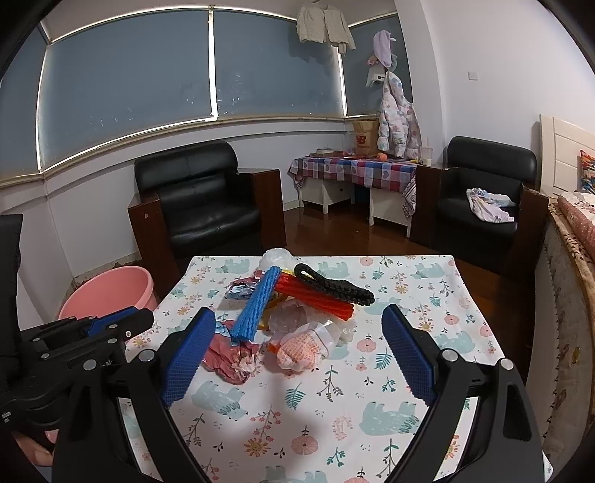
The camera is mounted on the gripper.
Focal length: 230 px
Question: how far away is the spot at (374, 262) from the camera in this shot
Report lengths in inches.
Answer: about 15.3 in

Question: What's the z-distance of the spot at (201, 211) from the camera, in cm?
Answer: about 136.7 cm

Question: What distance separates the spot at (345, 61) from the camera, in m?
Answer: about 2.042 m

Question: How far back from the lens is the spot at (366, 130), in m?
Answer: about 1.779 m

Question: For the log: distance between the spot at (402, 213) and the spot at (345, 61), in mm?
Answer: about 2040 mm

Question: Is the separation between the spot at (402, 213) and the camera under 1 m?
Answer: no

